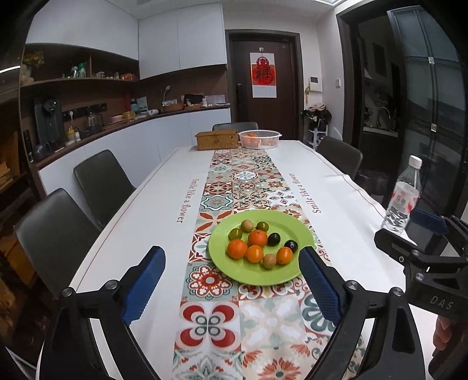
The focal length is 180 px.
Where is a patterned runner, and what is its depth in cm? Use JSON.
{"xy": [222, 186], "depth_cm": 62.5}
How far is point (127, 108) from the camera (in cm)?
181.3
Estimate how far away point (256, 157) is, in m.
0.88
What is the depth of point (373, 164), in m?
1.75
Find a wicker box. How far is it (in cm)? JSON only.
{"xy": [216, 140], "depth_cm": 103.7}
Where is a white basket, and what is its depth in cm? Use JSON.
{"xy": [259, 138], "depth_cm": 97.1}
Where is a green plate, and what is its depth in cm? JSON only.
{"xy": [280, 274], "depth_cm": 28.4}
